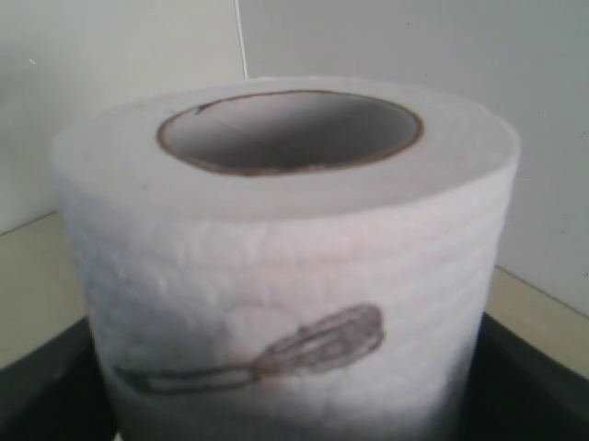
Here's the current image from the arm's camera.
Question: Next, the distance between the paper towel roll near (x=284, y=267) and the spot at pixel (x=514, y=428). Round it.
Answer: around 5 cm

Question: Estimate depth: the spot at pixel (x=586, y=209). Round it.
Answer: around 41 cm

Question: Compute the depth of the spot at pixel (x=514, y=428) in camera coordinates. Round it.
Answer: around 8 cm

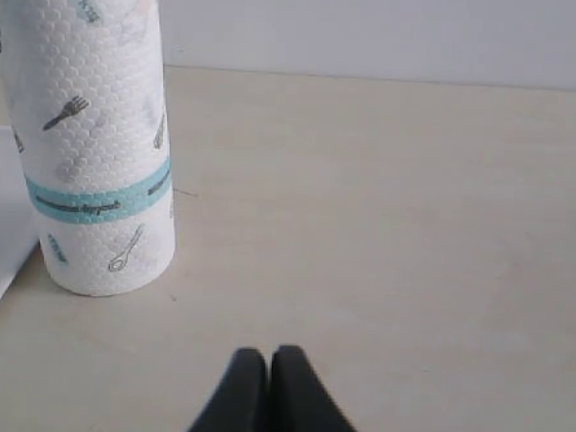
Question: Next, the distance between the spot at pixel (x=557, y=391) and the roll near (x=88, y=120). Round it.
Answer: around 27 cm

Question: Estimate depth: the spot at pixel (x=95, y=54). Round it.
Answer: around 30 cm

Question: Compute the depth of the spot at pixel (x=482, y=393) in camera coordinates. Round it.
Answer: around 33 cm

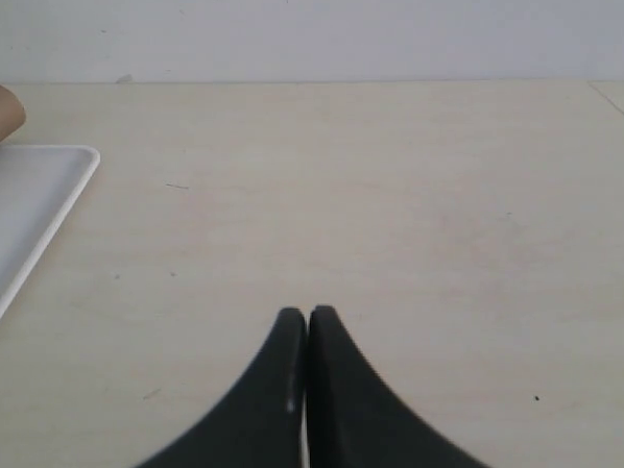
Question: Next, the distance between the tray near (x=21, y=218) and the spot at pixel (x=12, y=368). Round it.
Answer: around 16 cm

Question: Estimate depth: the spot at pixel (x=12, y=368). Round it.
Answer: around 32 cm

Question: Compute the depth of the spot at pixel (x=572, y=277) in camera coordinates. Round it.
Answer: around 37 cm

